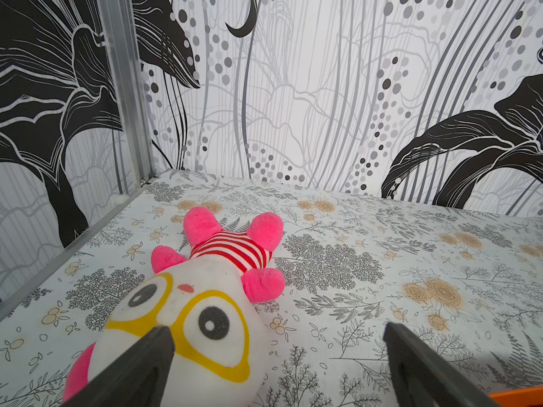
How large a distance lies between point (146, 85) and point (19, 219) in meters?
0.295

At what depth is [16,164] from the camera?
269mm

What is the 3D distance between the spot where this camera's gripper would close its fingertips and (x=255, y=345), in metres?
0.076

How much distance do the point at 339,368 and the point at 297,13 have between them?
472 mm

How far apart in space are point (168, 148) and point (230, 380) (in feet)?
1.533

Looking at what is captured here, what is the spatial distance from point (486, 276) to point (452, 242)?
0.235 feet

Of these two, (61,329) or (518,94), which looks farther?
(518,94)

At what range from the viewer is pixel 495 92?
415 millimetres

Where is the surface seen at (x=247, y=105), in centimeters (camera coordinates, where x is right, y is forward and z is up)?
(-4.8, 45.1, 18.0)

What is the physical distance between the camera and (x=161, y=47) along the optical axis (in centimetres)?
41.4

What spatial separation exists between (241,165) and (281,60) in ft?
0.675

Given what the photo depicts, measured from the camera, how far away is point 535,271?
366 millimetres

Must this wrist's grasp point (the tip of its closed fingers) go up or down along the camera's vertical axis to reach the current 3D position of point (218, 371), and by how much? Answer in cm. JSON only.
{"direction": "down", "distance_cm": 4.0}

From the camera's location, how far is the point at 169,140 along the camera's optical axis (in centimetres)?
49.1

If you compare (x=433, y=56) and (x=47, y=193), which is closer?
(x=47, y=193)

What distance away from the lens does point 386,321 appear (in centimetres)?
25.9

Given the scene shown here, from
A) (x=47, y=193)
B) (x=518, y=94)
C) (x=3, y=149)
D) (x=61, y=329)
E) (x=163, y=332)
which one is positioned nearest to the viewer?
(x=163, y=332)

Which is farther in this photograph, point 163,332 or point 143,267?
point 143,267

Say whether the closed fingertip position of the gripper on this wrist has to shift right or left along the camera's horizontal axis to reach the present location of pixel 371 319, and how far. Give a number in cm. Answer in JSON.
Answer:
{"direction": "right", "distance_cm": 11.2}

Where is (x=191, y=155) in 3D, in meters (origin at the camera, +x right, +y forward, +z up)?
(-0.176, 0.503, 0.099)

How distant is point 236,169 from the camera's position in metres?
0.512

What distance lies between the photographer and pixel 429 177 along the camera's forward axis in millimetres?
494

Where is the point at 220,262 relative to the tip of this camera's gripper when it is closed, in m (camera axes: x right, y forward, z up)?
(-0.046, 0.107, 0.002)

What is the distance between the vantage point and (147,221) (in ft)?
1.130

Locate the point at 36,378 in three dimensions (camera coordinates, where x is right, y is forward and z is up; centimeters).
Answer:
(-18.1, 17.5, -12.6)

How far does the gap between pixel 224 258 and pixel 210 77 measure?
0.355 meters

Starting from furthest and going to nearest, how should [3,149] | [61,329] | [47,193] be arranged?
1. [47,193]
2. [3,149]
3. [61,329]
